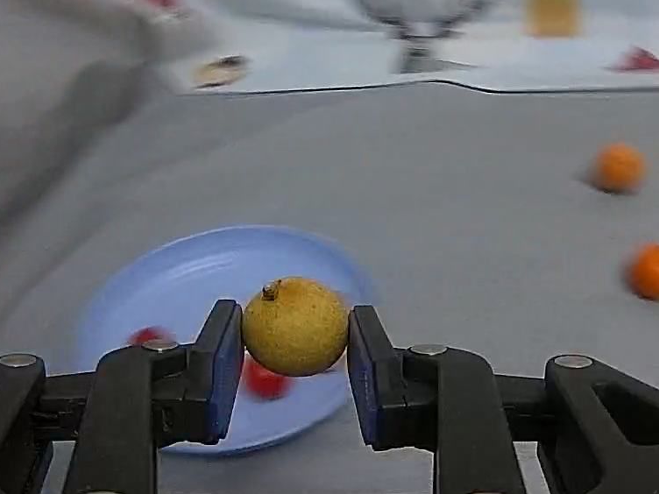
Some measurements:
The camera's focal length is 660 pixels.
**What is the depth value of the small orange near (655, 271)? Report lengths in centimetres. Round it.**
Around 38cm.

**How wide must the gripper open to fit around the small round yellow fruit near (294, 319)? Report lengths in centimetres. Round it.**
I'd put it at 2cm.

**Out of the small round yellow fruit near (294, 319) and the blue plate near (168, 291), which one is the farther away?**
It would be the blue plate.

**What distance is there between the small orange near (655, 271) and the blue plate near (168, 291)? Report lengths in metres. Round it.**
Around 0.33m, point to point.

